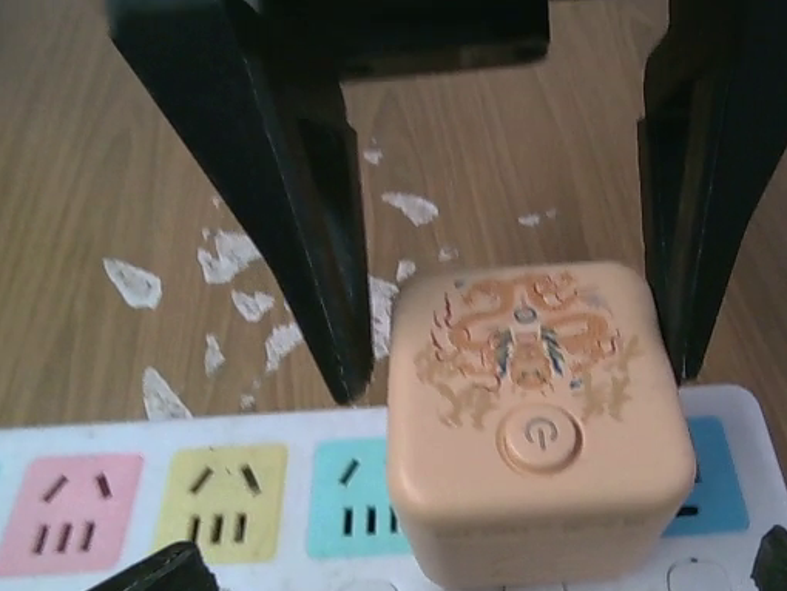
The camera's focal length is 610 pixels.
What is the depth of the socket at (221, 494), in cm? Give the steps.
True size ≈ 3.3 cm
Edges: (214, 563), (227, 446)
Size in pixels = √((227 - 214)² + (563 - 446)²) = 118 px
Depth = focal length × true size / size in pixels = 610 × 3.3 / 118 = 17.1 cm
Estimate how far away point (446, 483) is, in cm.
10.5
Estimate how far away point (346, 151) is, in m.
0.132
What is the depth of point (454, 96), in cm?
30.6
